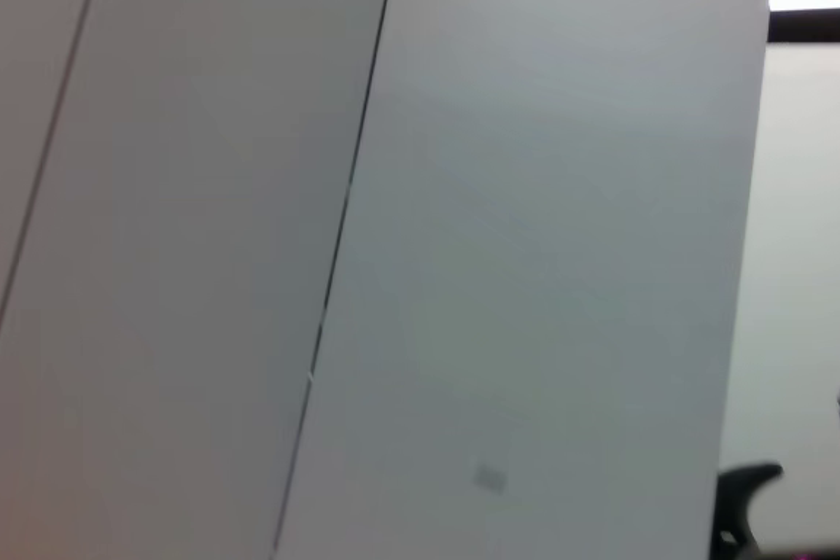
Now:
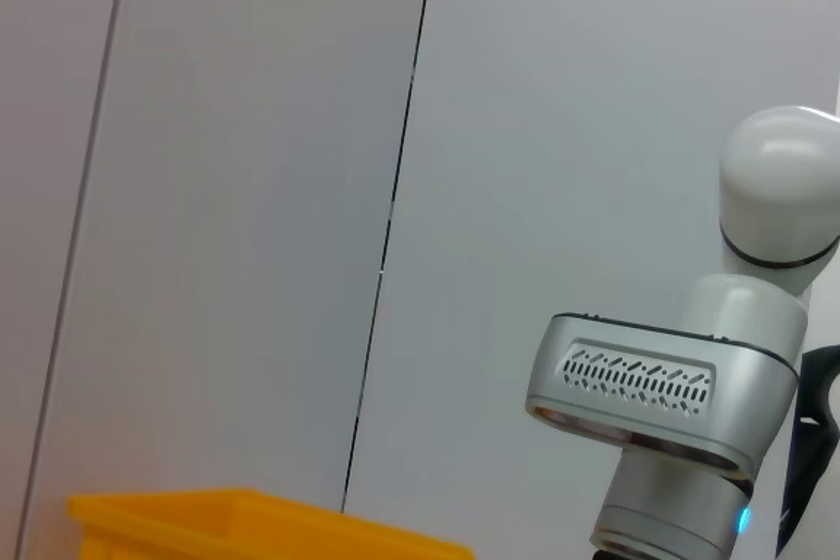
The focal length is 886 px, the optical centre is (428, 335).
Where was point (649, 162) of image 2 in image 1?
[568, 294]
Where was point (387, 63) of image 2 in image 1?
[318, 191]
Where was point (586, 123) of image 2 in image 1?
[509, 255]
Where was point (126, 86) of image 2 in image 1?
[50, 216]
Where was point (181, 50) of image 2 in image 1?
[109, 180]
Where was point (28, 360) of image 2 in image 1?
out of view
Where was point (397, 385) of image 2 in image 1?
[318, 509]
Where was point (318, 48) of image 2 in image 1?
[249, 178]
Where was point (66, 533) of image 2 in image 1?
out of view
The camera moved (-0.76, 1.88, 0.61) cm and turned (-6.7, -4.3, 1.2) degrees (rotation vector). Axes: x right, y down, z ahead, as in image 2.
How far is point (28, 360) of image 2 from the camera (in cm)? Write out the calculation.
In image 1: out of view, so can't triangulate
Depth ≈ 50.2 cm
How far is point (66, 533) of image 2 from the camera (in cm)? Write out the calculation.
In image 1: out of view, so can't triangulate
Depth ≈ 54.7 cm
